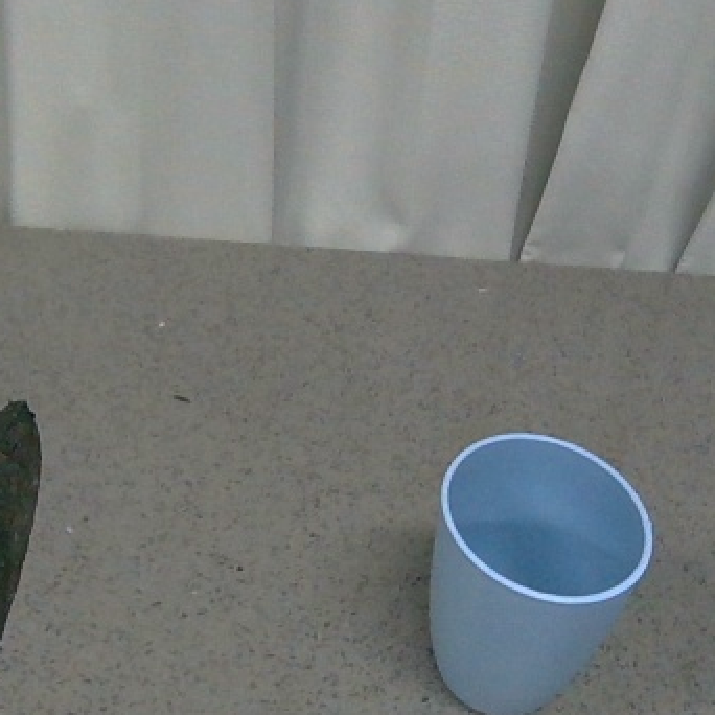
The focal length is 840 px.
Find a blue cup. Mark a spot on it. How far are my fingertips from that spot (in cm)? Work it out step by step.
Where the fingertips would meet: pixel (377, 455), depth ≈ 10.2 cm
Blue cup: pixel (544, 540), depth ≈ 36.2 cm
Ahead = object depth - fingertip depth = 36.2 - 10.2 = 26.0 cm
Right of the fingertips ≈ 9.6 cm
Down from the fingertips ≈ 9.2 cm
Distance = sqrt(ahead^2 + right^2 + down^2) = sqrt(26.0^2 + 9.6^2 + 9.2^2) = 29.2 cm
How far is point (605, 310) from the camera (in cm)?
60.7
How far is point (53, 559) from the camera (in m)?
0.40
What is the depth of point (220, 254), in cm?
63.2
